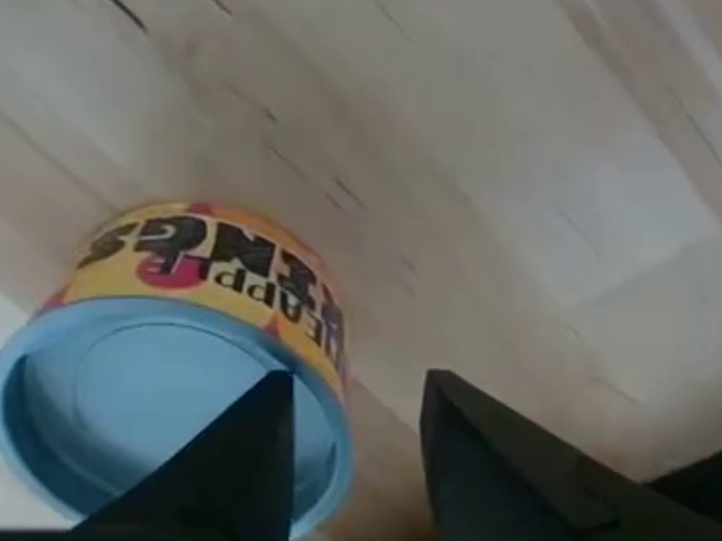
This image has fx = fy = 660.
How far away does pixel [110, 356] sit from the point where this was shot?
Roughly 114 mm.

In this image, is the yellow pineapple can at [169, 377] over 200 mm away from the camera?
no

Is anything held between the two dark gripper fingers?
No, the gap is empty

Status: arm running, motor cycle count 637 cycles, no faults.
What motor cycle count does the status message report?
The motor cycle count is 637 cycles.

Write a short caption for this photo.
A small can with a blue end and a yellow label sits near the open fingers of a gripper.

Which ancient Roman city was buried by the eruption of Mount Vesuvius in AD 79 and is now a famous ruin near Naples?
The city was Pompeii.

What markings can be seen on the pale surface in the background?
It has a wood grain with short dark streaks running diagonally.

in the picture how much farther away pixel [383, 393] is than pixel [263, 153]
Close to 31 mm.

